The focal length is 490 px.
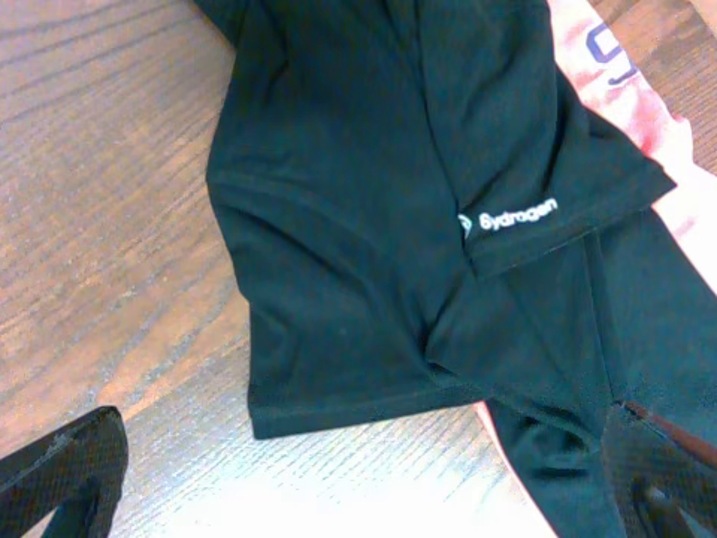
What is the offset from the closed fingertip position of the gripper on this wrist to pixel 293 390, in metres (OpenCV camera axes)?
(-0.040, 0.040, 0.200)

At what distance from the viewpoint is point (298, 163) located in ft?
1.005

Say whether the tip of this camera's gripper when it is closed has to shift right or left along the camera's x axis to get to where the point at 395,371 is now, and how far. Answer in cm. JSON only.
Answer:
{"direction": "right", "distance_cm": 2.3}

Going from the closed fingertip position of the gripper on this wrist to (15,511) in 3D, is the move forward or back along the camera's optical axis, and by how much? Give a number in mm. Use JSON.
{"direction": "back", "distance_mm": 23}

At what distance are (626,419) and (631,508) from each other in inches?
0.59

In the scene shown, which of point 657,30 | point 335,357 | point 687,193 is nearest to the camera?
point 335,357

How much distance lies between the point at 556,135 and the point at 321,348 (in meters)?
0.205

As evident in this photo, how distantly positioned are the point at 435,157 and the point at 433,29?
0.268 ft

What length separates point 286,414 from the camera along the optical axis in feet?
0.966

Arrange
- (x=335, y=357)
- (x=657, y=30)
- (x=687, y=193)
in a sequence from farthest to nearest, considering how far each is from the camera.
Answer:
(x=657, y=30), (x=687, y=193), (x=335, y=357)

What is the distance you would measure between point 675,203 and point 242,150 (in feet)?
0.957

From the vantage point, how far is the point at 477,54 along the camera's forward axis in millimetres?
309

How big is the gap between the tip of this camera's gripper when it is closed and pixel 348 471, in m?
0.226

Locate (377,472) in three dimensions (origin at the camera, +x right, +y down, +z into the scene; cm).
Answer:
(1.2, 12.8, 30.3)

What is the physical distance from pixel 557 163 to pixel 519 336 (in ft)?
0.372

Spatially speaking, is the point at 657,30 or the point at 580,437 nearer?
the point at 580,437

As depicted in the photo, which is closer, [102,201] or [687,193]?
[102,201]

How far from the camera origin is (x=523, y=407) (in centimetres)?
30.1

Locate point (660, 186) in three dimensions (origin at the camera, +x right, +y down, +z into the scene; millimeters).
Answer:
(196, -54, 311)

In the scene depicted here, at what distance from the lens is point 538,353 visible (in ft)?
0.981

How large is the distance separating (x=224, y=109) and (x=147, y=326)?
0.144m

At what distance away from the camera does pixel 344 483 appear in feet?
0.986

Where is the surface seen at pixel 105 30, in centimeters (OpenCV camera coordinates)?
(-16.5, -15.5, 31.3)

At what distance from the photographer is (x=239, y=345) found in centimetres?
30.3

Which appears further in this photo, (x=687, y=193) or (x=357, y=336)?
(x=687, y=193)

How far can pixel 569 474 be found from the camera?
30.8 centimetres

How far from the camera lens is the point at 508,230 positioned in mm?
301
